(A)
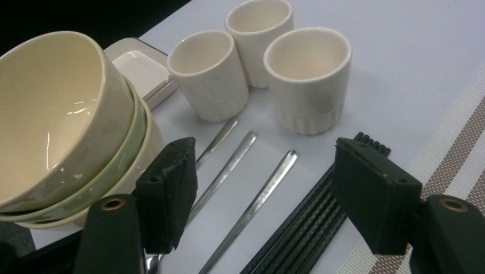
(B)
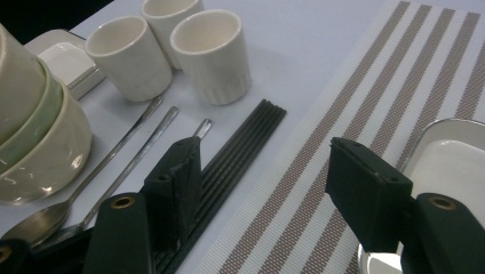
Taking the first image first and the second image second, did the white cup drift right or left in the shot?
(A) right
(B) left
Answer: (B)
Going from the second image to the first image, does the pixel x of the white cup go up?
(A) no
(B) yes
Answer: (B)
